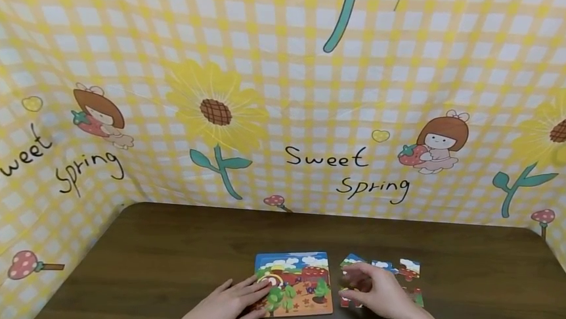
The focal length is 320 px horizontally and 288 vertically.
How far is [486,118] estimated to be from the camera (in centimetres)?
52.3

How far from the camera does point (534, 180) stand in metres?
0.605

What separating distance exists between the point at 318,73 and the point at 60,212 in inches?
22.20

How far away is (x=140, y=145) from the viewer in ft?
2.212

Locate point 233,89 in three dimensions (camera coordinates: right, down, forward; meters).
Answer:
(-0.076, -0.122, 0.544)

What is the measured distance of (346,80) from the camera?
0.499m

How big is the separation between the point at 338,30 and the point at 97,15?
1.185 ft

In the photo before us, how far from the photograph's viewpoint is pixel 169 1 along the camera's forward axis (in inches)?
18.77

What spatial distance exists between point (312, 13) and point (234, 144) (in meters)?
0.299

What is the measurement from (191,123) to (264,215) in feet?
0.974

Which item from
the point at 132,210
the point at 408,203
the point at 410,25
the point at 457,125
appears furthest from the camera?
the point at 132,210

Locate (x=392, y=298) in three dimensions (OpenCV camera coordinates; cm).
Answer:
(16.6, 23.5, 45.2)

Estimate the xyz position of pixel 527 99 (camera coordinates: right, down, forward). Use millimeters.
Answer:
(400, -111, 487)

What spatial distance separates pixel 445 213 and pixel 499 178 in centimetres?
15.1

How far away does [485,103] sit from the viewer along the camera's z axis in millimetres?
506

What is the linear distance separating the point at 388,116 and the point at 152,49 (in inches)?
15.53

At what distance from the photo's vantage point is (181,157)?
0.692 m

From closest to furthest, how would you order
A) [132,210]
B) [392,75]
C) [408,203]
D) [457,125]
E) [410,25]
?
[410,25], [392,75], [457,125], [408,203], [132,210]

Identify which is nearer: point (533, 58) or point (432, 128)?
point (533, 58)

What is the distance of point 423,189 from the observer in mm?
658

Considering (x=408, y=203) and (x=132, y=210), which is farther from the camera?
(x=132, y=210)

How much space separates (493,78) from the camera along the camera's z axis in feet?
1.573

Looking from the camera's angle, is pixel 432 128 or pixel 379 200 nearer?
pixel 432 128
